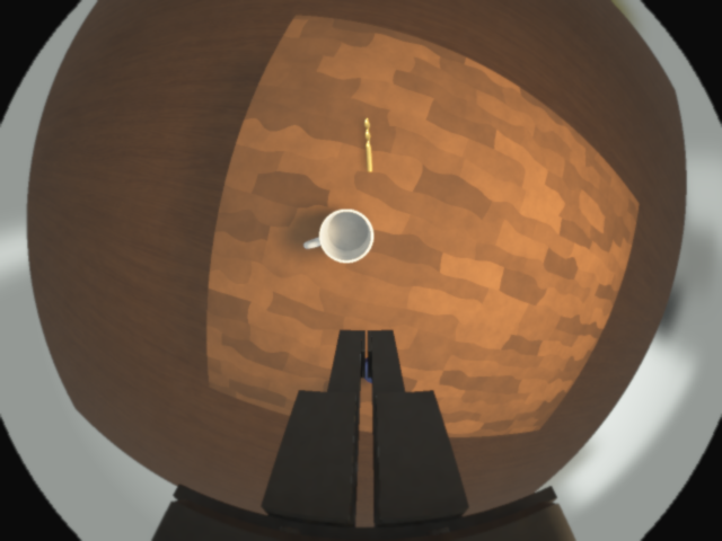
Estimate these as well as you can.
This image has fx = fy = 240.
How far away does the mug seen at (344, 236) sit from the point where this was shot, in cm? No need to be exact. Say it as you would aloud.
forty-six centimetres
please estimate depth for the point at (522, 386)
Measure in cm. No need to be exact. Say it as you would aloud.
fifty-nine centimetres
the depth at the point at (222, 223), in cm? No need to be exact. Say it as you would aloud.
forty-five centimetres
How do the point at (102, 322) and the point at (487, 143) compare, which is closer to the camera?
the point at (487, 143)
is the camera less than 100 centimetres away from the point at (513, 161)
Yes or no?
yes
Is the point at (147, 259) at less than 250 centimetres from the camera? Yes or no?
yes
